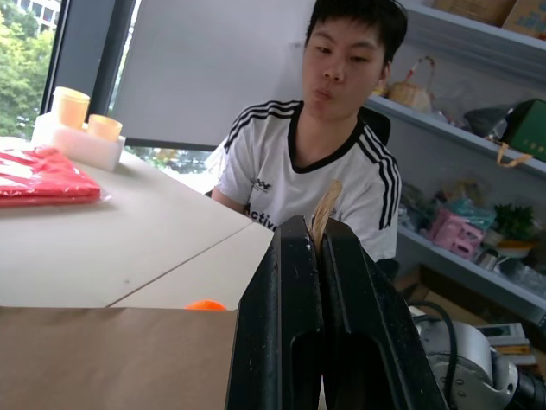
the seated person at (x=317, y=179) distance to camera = 79.4 centimetres
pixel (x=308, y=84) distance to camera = 67.5 centimetres
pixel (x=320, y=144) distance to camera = 77.5 centimetres
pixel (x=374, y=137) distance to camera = 77.4 centimetres
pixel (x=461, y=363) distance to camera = 27.6 centimetres
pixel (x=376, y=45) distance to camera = 59.3 centimetres
